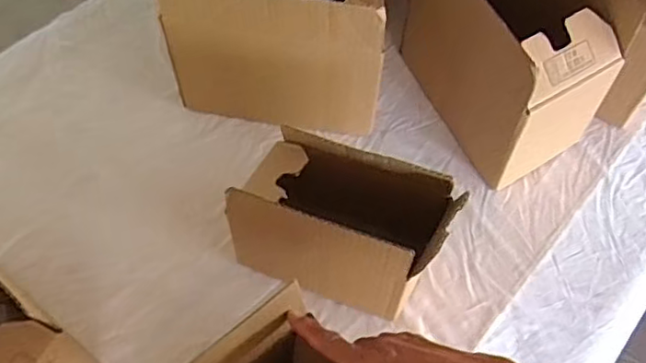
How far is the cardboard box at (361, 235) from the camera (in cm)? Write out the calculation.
Opposite edges: (227, 189), (430, 262)
True size ~ 21.3 cm
Size in pixels = sqrt((430 - 227)**2 + (262 - 189)**2) = 216 px
Focal length ~ 630 px
Depth = focal length * true size / size in pixels = 630 * 21.3 / 216 = 62.1 cm
